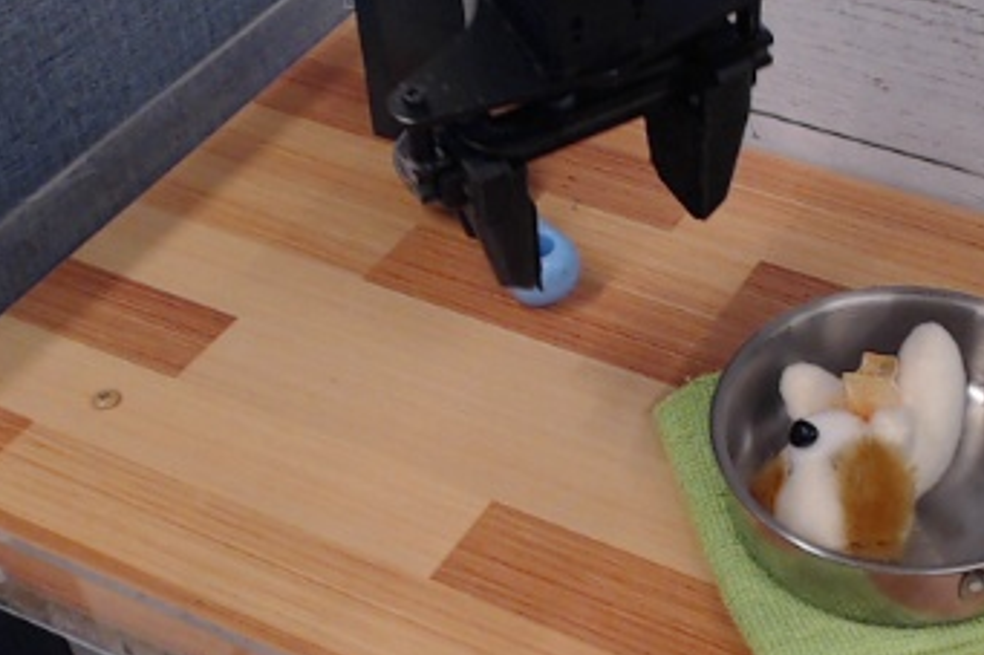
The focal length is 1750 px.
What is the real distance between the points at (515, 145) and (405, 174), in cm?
2.7
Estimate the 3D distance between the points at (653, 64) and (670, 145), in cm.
3.6
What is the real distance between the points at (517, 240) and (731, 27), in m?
0.075
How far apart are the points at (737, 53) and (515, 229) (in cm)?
7.1
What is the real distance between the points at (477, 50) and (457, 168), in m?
0.028
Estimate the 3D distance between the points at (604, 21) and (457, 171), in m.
0.052
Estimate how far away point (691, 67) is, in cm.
43.8
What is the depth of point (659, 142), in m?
0.477
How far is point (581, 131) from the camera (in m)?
0.434
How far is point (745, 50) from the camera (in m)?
0.437
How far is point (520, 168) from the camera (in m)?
0.418
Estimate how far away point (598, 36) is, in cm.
40.5
